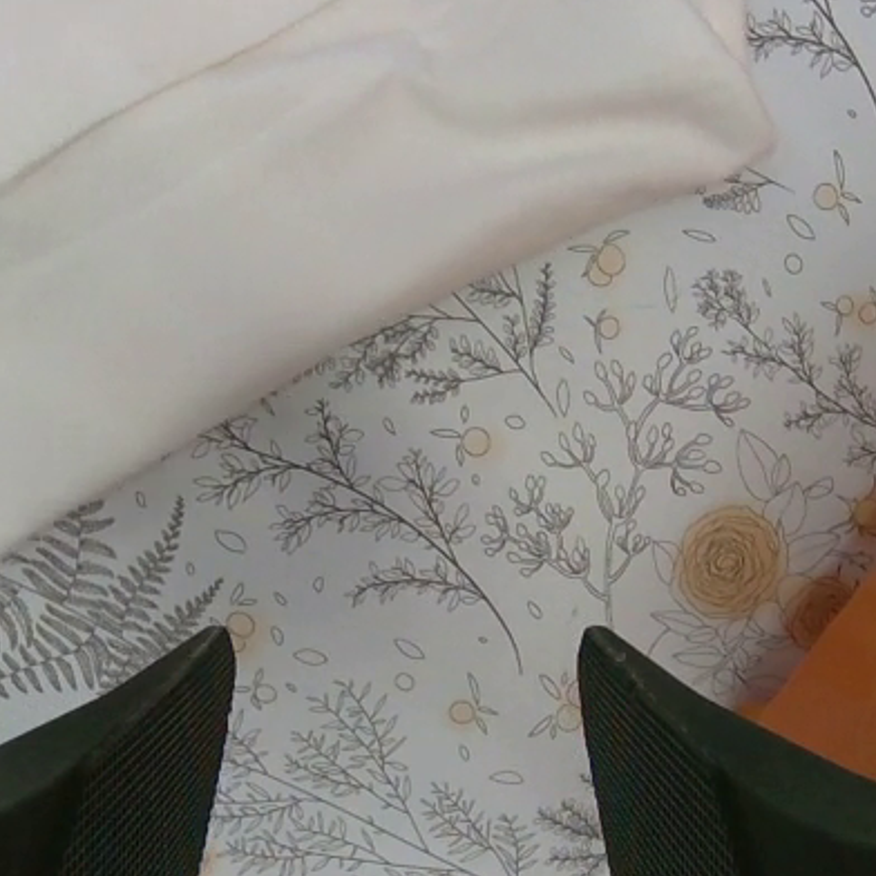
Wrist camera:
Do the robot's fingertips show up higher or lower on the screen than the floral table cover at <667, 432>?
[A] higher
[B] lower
B

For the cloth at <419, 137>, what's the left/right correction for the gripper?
0.1 inches right

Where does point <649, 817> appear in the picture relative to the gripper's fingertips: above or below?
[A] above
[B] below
B

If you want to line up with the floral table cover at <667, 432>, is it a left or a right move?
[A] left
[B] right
B

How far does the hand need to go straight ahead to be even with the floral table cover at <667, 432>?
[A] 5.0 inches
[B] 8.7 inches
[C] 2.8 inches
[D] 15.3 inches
A

